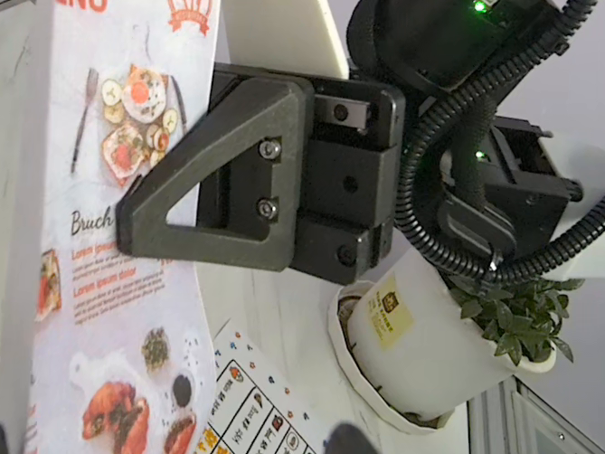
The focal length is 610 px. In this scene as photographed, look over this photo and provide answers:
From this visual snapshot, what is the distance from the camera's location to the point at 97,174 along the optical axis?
162mm

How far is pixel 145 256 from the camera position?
18.3cm

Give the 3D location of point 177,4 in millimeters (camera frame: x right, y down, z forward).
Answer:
(-38, -64, 176)

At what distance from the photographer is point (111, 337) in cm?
18.3

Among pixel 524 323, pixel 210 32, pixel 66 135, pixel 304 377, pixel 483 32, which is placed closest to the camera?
pixel 66 135

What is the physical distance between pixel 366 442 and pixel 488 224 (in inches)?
9.03

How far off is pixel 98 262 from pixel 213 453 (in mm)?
390

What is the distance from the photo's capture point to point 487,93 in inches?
11.56

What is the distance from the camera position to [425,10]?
0.27 meters

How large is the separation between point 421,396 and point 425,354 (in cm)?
5.4

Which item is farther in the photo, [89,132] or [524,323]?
[524,323]

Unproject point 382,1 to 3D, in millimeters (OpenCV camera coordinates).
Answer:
(36, -99, 283)

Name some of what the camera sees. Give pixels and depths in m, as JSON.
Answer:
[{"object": "Special Menu card", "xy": [123, 293], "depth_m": 0.187}]

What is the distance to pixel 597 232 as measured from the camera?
12.75 inches

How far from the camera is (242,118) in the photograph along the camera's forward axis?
204mm

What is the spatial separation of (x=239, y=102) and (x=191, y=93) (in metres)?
0.02

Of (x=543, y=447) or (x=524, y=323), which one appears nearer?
(x=524, y=323)

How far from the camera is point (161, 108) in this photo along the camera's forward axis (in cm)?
18.3
